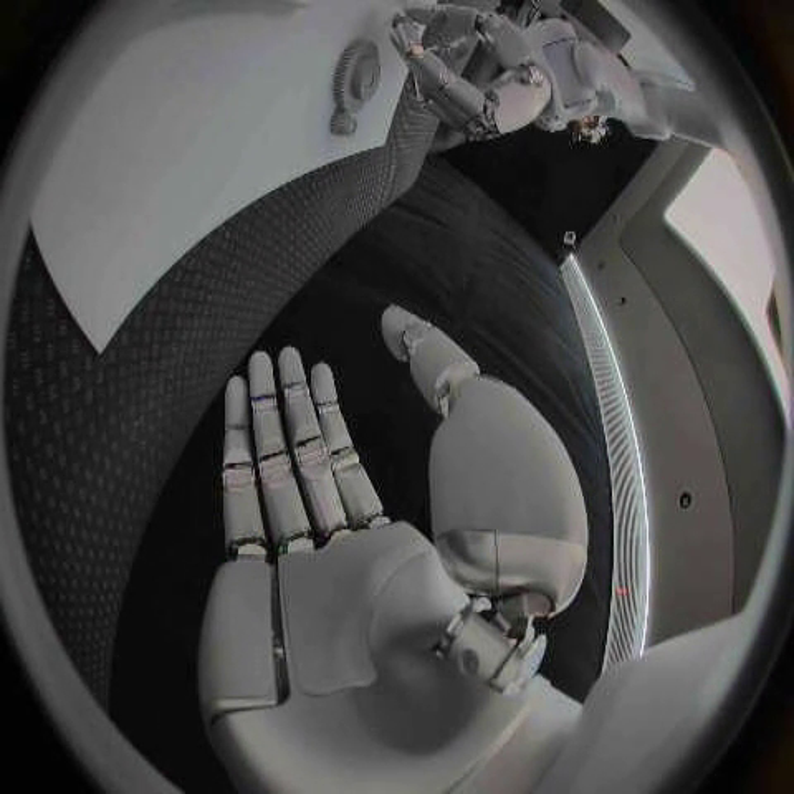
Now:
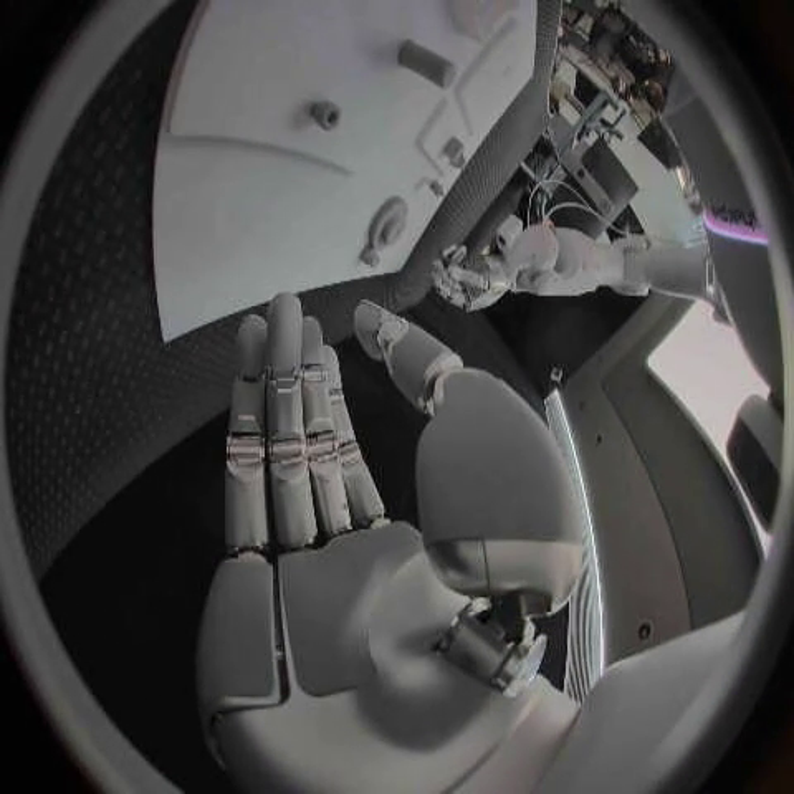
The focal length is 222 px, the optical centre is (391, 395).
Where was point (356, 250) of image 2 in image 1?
[324, 122]
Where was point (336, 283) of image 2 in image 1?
[308, 172]
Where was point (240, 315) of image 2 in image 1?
[189, 257]
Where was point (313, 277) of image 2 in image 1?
[274, 169]
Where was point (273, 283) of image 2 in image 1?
[220, 195]
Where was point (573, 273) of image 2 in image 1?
[592, 105]
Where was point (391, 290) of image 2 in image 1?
[378, 172]
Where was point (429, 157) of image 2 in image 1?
out of view
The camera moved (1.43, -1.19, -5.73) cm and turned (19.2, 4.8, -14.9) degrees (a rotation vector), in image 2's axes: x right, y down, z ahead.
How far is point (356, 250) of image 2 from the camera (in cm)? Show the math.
Match in image 1: (324, 122)
Lens distortion: too large to triangulate
Estimated depth ≈ 24.6 cm
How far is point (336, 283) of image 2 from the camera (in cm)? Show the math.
Match in image 1: (308, 172)
Lens distortion: too large to triangulate
Estimated depth ≈ 26.7 cm
